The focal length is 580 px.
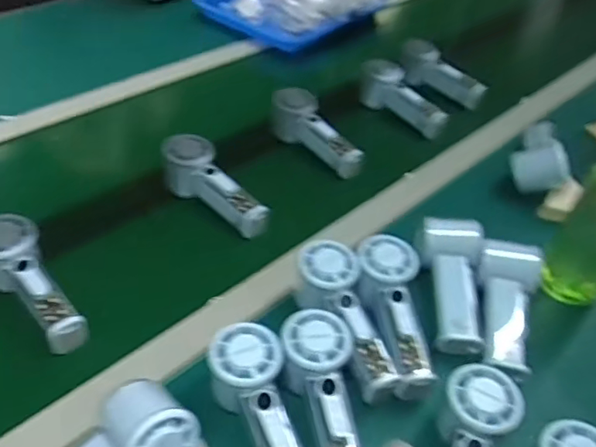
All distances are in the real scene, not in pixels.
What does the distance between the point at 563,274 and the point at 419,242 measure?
0.162 metres

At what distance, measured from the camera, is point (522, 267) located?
0.567 meters

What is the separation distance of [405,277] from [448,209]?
0.329 m

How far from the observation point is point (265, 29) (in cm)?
103.0

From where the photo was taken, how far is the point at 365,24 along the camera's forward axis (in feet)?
3.976

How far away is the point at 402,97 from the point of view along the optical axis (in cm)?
83.1

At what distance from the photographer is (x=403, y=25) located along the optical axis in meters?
1.313

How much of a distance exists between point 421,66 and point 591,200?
395 mm

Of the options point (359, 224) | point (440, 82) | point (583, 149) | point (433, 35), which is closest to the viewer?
point (359, 224)

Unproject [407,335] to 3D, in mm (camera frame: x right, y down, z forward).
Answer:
(98, 100, 519)

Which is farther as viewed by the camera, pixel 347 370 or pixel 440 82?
pixel 440 82

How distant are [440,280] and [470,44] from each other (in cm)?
96.8

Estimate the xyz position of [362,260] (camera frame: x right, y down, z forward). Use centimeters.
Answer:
(6.2, 3.5, 55.4)

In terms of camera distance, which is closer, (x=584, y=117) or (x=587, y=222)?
(x=587, y=222)

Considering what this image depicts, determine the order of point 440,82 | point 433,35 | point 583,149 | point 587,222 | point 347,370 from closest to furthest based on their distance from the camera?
point 347,370
point 587,222
point 583,149
point 440,82
point 433,35

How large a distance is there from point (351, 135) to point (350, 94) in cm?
6.3

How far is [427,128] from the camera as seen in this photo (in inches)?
32.38

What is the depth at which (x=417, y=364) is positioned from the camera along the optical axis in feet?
1.654

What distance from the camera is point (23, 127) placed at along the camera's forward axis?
0.832 meters

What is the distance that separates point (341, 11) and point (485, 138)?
37.2 cm

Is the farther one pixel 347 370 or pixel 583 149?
pixel 583 149

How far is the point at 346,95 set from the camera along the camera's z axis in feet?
2.979

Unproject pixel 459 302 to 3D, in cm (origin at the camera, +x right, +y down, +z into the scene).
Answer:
(15.4, 7.6, 55.6)
